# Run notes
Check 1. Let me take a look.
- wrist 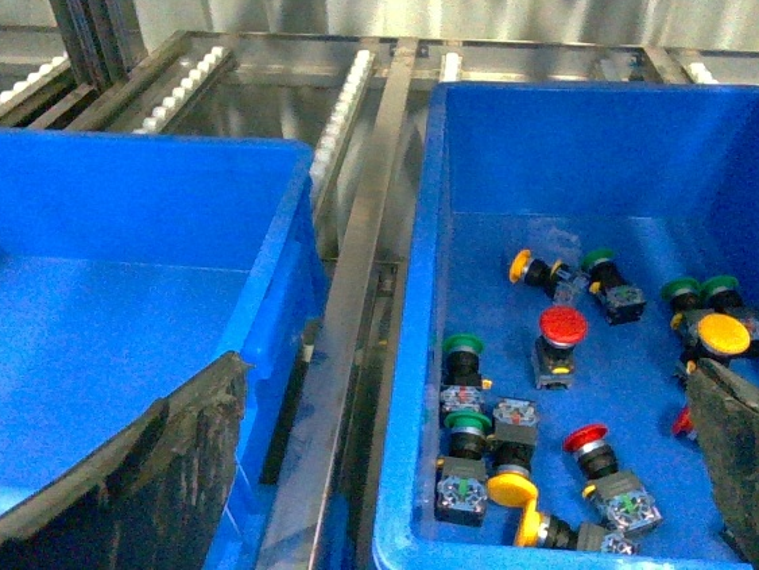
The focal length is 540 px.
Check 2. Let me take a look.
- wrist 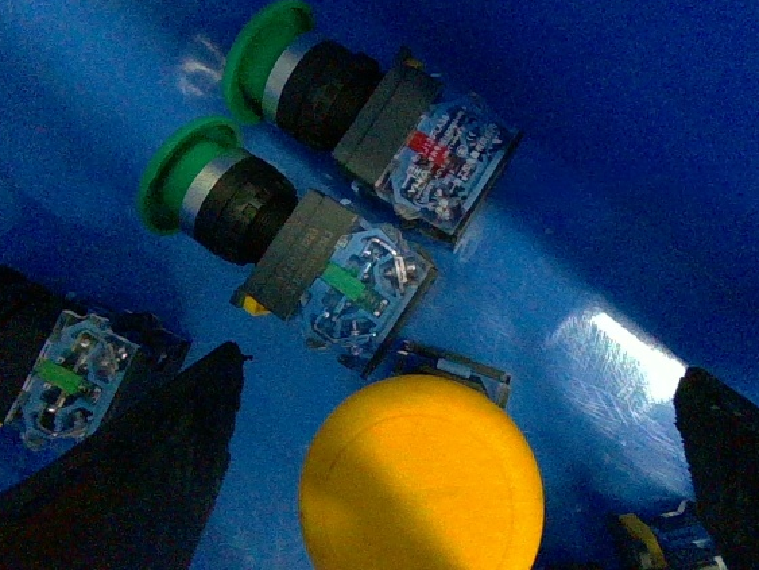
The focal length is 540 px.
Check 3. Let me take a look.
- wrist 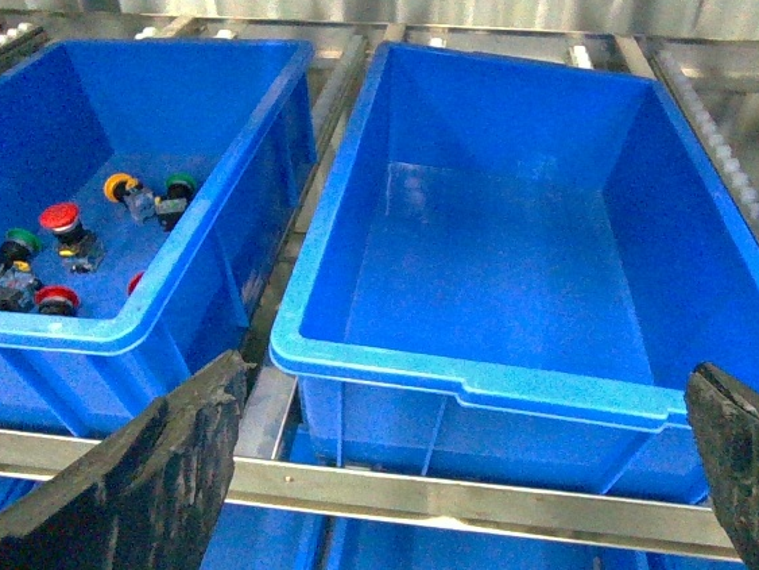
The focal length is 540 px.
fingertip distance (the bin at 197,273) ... 13.8 inches
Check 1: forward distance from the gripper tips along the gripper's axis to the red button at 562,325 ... 11.8 inches
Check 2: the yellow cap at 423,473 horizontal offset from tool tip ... left: 0.3 inches
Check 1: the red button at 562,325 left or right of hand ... right
